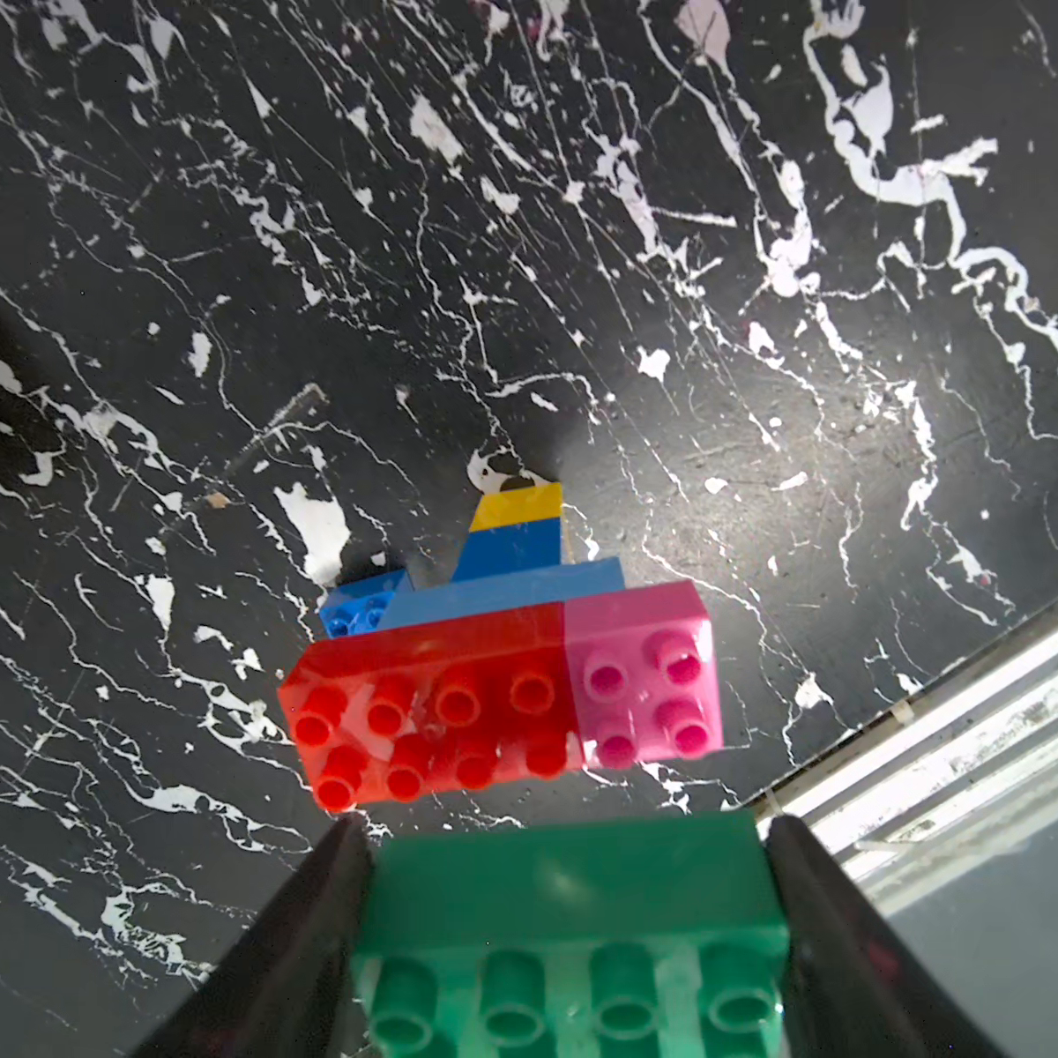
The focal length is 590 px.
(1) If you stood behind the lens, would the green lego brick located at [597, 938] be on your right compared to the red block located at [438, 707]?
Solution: yes
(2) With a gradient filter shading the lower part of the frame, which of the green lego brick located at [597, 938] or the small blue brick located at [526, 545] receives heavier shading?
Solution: the green lego brick
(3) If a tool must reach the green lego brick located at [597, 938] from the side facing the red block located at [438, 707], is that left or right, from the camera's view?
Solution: left
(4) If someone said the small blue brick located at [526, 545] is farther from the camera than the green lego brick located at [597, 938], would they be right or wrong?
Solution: right
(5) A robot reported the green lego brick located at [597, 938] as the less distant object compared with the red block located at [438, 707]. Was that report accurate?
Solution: yes
